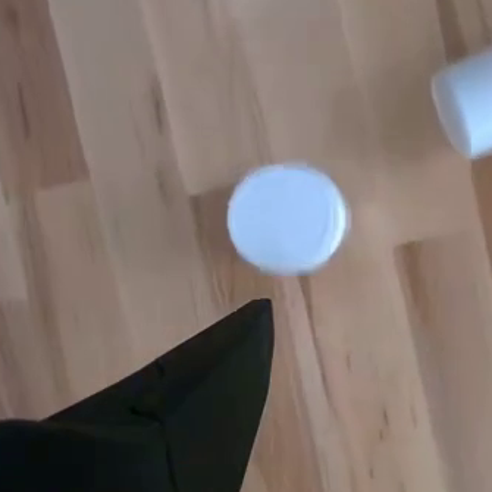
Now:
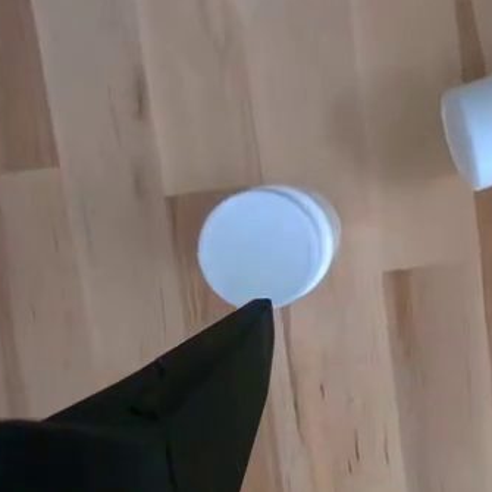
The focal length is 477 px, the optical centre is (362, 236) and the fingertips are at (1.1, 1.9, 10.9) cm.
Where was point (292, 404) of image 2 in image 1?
[321, 379]
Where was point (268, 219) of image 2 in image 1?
[287, 191]
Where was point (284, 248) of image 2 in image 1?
[304, 214]
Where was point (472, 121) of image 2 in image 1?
[459, 94]
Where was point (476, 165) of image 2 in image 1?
[469, 137]
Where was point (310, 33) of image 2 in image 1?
[307, 34]
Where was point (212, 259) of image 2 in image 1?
[242, 231]
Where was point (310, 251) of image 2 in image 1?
[327, 220]
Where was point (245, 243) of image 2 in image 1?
[270, 214]
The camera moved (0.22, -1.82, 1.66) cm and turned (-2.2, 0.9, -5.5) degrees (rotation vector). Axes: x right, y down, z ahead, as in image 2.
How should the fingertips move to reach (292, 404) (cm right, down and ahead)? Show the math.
Same point in image 1: (321, 379)
Lens distortion: small
With the camera's turn undone = (321, 379) rotated by (2.2, -0.9, 5.5) degrees = (301, 355)
Parallax in y = 355 - 404 = -49 px
Pixels from centre = 355 - 236 = 119 px
Depth = (focal length * move down - pixels from centre * move ahead) / parallax = (477 * (-1.82) - 119 * 1.66) / (-49) = (-868.14 - 197.54) / (-49) = -1065.68 / (-49) = 21.7 cm
Right of the camera = (x - centre x) * depth / focal length = (292 - 362) * 21.7 / 477 = -3.2 cm
Down from the camera = (y - centre y) * depth / focal length = (404 - 236) * 21.7 / 477 = 7.6 cm
From the fingertips = (right, down, depth) - fingertips = (-3.2, 7.6, 21.7) - (1.1, 1.9, 10.9) = (-4.3, 5.7, 10.8) cm
Would the fingertips close on that exact spot? no
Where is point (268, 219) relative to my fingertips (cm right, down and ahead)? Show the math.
Same point in image 1: (287, 191)
Lens distortion: small
With the camera's turn undone = (287, 191) rotated by (2.2, -0.9, 5.5) degrees = (285, 165)
Parallax in y = 165 - 219 = -54 px
Pixels from centre = 165 - 236 = -71 px
Depth = (focal length * move down - pixels from centre * move ahead) / parallax = (477 * (-1.82) - (-71) * 1.66) / (-54) = (-868.14 - (-117.86)) / (-54) = -750.28 / (-54) = 13.9 cm
Right of the camera = (x - centre x) * depth / focal length = (268 - 362) * 13.9 / 477 = -2.7 cm
Down from the camera = (y - centre y) * depth / focal length = (219 - 236) * 13.9 / 477 = -0.5 cm
From the fingertips = (right, down, depth) - fingertips = (-2.7, -0.5, 13.9) - (1.1, 1.9, 10.9) = (-3.8, -2.4, 3.0) cm
Would the fingertips close on that exact spot? no
